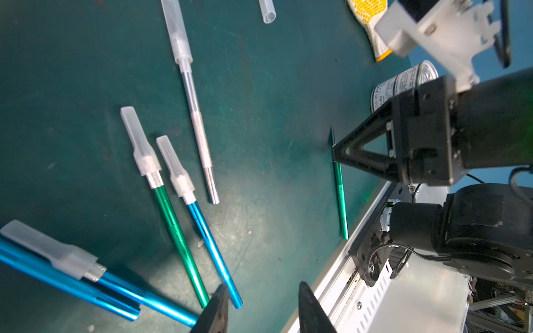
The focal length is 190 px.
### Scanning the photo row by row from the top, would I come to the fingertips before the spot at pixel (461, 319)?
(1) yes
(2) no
1

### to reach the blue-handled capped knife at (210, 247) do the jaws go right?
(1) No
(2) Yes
1

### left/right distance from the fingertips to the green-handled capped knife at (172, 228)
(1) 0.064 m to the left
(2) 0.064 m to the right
1

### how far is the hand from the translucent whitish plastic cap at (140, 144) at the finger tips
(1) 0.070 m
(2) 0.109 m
2

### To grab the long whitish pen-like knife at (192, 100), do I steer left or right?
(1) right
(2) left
2

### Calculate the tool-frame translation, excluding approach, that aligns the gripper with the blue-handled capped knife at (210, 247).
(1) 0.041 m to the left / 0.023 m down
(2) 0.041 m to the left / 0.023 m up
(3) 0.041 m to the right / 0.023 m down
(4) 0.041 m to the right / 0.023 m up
1

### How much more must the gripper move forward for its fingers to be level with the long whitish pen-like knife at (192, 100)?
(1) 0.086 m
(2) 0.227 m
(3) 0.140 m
1

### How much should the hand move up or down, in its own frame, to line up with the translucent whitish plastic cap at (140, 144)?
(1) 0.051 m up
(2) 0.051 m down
1

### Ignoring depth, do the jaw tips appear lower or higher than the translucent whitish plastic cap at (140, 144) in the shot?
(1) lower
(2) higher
1

